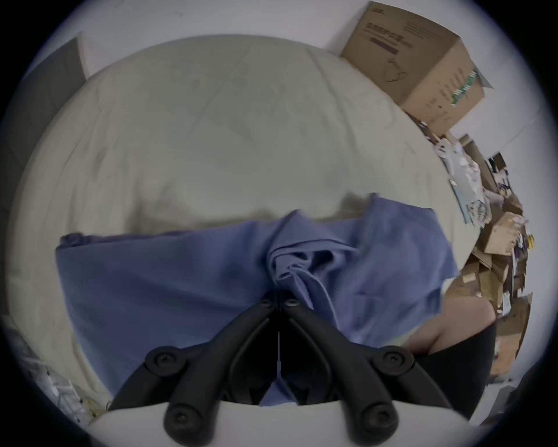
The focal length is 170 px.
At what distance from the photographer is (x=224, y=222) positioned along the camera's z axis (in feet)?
0.443

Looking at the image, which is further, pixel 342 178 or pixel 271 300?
pixel 342 178

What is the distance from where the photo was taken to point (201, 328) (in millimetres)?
107

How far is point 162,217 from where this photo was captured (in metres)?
0.122

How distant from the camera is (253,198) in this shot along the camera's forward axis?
0.486ft

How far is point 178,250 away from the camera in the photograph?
0.373 ft

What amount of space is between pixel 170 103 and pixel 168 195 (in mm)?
167

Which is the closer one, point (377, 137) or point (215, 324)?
point (215, 324)

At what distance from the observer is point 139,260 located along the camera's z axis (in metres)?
0.103

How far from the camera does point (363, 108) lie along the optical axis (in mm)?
287

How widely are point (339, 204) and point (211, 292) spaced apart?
5.89 inches

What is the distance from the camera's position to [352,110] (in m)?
0.265

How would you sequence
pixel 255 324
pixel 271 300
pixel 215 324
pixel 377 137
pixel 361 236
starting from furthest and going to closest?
pixel 377 137 → pixel 361 236 → pixel 215 324 → pixel 271 300 → pixel 255 324

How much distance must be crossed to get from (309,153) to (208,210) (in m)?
0.131

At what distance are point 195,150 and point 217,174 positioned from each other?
43 mm

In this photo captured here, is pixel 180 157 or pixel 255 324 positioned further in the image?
pixel 180 157

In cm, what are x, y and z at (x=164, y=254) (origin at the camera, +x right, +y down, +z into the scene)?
(-9.1, 2.4, 11.0)

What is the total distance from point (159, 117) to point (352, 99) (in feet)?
1.276

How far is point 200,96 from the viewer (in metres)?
0.182

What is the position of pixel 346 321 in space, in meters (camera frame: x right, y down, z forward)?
(0.064, 0.092, 0.131)

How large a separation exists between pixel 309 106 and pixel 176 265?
0.285 meters

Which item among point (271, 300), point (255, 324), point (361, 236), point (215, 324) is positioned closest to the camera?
point (255, 324)

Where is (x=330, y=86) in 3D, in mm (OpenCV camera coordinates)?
(123, -328, 291)
